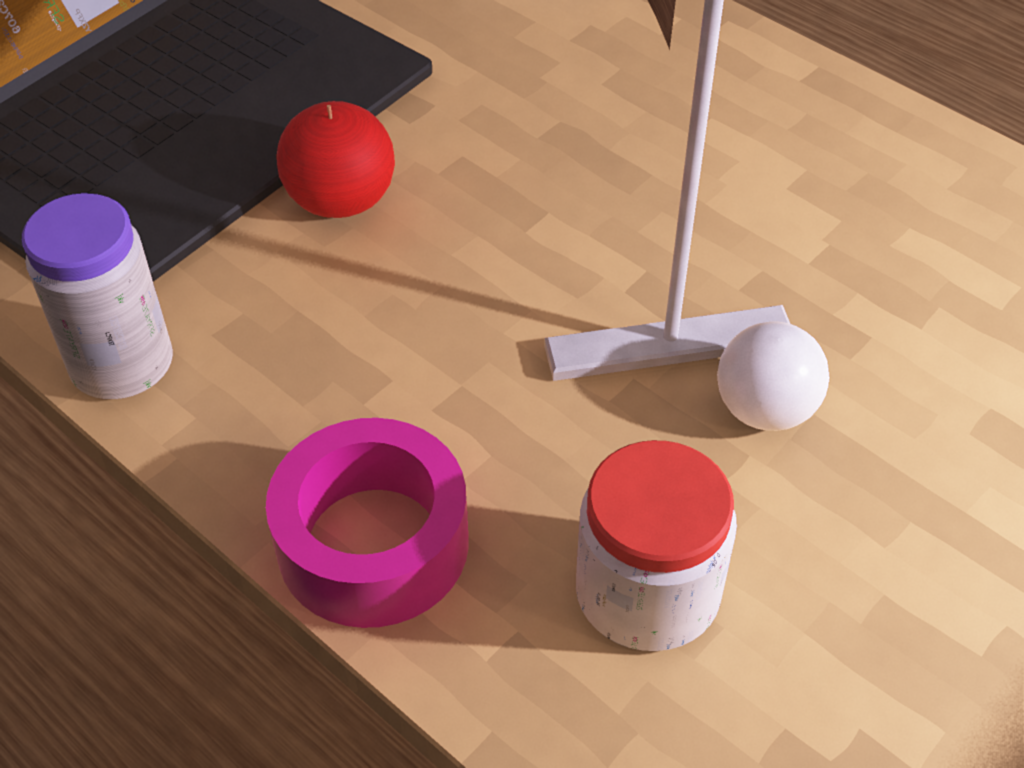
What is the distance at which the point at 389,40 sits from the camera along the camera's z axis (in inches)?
42.95

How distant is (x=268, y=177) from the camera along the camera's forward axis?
991 millimetres

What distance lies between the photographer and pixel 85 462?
1.85m

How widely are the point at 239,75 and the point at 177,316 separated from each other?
0.24 m

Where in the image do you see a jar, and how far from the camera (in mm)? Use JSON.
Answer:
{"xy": [654, 545], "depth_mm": 695}

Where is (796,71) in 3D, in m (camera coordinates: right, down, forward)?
(0.223, -0.245, 1.084)

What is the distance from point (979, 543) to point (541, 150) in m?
0.43

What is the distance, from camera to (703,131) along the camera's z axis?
2.484 feet

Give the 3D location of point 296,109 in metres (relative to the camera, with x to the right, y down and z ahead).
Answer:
(-0.162, -0.206, 1.038)

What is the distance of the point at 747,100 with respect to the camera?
1.06 meters

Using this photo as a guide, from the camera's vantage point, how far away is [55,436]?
1.88 m

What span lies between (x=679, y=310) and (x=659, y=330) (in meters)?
0.03

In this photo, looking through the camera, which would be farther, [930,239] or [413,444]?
[930,239]

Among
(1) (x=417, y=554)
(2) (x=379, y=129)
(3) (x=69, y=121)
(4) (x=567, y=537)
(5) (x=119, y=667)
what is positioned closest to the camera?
(1) (x=417, y=554)

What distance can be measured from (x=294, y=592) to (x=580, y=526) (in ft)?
0.56

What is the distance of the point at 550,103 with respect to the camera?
106.0cm

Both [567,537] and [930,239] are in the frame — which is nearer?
[567,537]

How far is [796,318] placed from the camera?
919 millimetres
